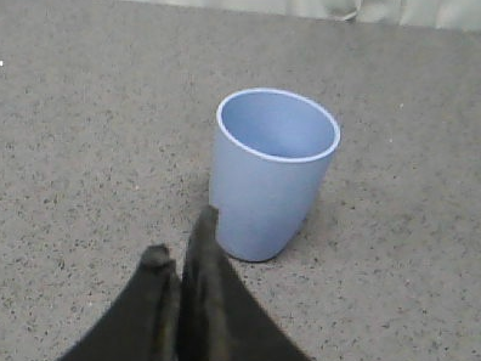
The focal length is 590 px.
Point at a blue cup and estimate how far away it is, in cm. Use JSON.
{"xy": [277, 139], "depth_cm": 42.4}
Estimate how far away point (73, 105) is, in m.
0.547
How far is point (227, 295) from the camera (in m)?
0.097
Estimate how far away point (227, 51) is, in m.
0.668
